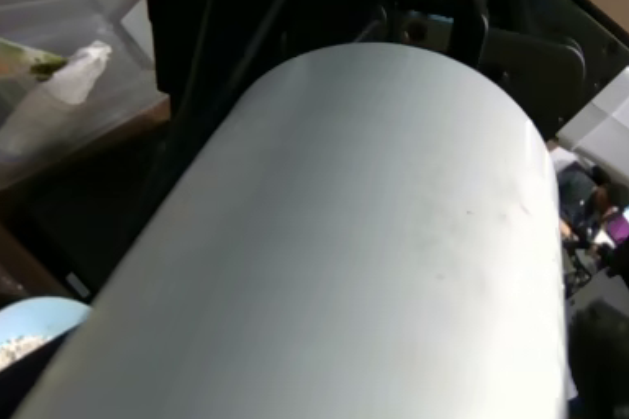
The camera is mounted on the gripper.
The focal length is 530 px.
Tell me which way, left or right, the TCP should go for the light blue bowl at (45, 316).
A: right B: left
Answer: B: left
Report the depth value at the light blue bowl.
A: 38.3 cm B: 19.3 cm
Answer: A: 38.3 cm
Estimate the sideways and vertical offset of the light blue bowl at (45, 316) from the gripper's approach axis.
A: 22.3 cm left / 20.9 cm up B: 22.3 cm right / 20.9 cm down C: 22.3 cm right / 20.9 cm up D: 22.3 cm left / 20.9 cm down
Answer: D: 22.3 cm left / 20.9 cm down
